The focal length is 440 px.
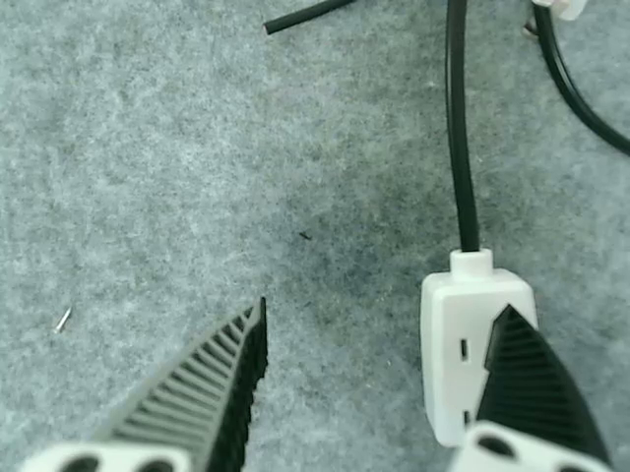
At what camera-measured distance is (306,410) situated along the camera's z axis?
0.150 metres

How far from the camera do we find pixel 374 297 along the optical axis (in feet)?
0.487

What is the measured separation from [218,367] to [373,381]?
7.1cm

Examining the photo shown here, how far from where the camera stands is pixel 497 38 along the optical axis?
14.6 cm

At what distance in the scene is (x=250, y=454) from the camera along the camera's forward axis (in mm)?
150

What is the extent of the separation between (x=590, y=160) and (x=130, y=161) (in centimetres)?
15.3

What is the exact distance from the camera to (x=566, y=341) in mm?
146

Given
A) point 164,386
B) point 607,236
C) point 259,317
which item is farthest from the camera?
point 607,236

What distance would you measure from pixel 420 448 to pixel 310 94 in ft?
0.406

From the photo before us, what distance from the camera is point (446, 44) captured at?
13.4 centimetres

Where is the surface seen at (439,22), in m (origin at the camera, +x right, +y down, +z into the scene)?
(0.042, -0.070, 0.147)

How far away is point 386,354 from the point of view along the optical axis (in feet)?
0.487

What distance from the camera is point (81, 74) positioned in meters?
0.152

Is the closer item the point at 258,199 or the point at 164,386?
the point at 164,386

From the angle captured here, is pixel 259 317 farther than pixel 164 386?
Yes

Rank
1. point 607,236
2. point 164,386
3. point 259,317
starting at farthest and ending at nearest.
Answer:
point 607,236 > point 259,317 > point 164,386

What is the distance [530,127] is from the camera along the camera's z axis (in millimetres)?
146

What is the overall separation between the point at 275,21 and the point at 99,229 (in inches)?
3.62

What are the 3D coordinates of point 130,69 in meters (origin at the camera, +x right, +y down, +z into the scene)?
(-0.062, -0.057, 0.151)

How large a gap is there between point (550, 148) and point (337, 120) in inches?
2.78

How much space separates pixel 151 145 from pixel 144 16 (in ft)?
0.144

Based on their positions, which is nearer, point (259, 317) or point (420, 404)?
point (259, 317)

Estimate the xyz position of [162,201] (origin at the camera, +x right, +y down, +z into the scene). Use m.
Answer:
(-0.051, -0.012, 0.151)
